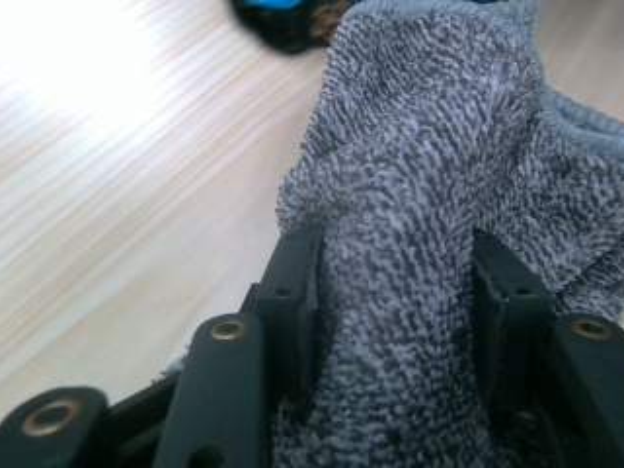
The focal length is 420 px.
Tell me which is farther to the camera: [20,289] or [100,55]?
[100,55]

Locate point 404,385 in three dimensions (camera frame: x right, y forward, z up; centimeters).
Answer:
(1.6, 7.0, -2.5)

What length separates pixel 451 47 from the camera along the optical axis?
3.48 inches

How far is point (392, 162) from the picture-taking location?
79 mm

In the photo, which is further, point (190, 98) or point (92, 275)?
point (190, 98)

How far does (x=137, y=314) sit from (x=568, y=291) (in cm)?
11.1

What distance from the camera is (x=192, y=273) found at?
127 mm

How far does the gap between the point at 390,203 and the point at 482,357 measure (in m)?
0.032

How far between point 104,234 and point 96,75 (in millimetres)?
73

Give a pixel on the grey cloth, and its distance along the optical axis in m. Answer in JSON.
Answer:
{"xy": [459, 166], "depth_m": 0.078}

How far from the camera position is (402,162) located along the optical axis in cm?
7.8

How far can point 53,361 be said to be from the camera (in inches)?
4.57

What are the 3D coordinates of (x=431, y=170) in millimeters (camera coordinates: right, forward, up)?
(22, 77, 12)

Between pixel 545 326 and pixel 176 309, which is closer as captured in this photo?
pixel 545 326

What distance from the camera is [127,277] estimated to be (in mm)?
127

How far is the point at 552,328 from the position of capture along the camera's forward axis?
65 mm

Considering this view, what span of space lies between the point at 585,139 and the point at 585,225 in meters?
0.020

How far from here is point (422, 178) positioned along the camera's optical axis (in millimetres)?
77
